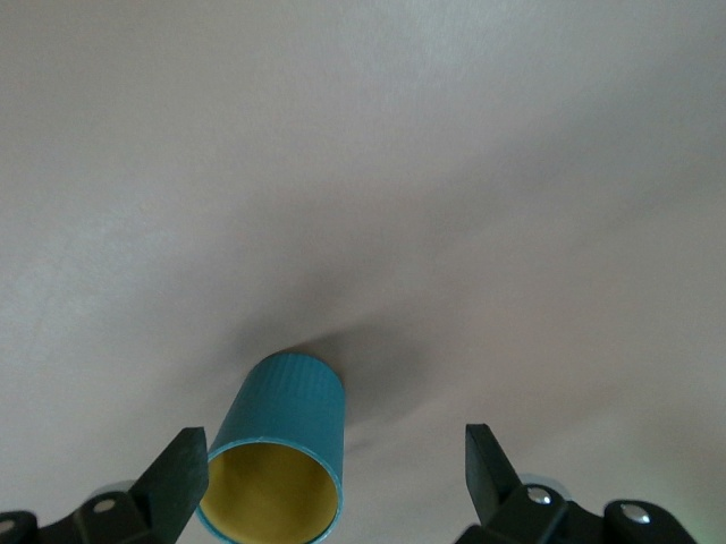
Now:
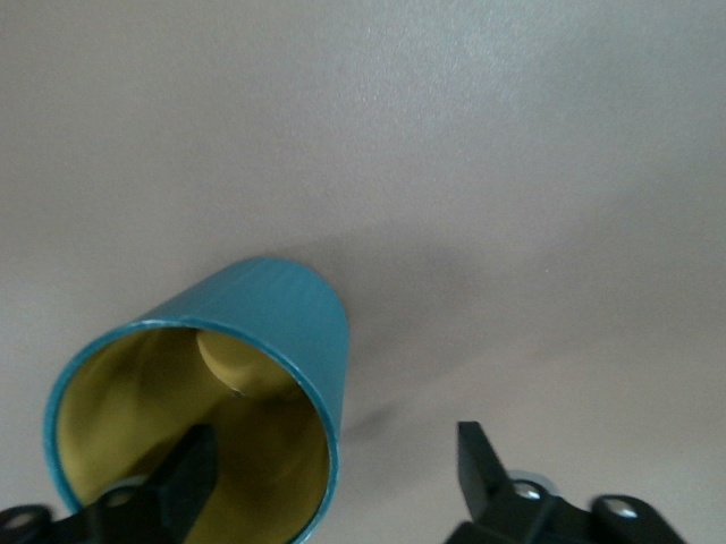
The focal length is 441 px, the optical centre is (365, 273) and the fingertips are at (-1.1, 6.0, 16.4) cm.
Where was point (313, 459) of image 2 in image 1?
[329, 485]
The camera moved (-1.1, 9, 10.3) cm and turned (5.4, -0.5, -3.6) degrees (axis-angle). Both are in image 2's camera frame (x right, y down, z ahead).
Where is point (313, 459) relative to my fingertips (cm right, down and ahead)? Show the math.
Same point in image 1: (329, 485)
Lens distortion: small
Corrected for the turn = (329, 485) rotated by (-5.4, 0.5, 3.6) degrees = (316, 536)
Shift in y = 536 - 459 = 77 px
Pixels from centre = 536 - 273 = 263 px
Depth = (focal length · move down - pixels from centre · move ahead) / shift = (441 · 9 - 263 · 10.3) / 77 = (3969 - 2708.9) / 77 = 1260.1 / 77 = 16.4 cm
Right of the camera = (x - centre x) · depth / focal length = (313 - 365) · 16.4 / 441 = -1.9 cm
Down from the camera = (y - centre y) · depth / focal length = (459 - 273) · 16.4 / 441 = 6.9 cm
From the fingertips = (right, down, depth) - fingertips = (-1.9, 6.9, 16.4) - (-1.1, 6.0, 16.4) = (-0.8, 0.9, 0.0) cm
Between the fingers? yes
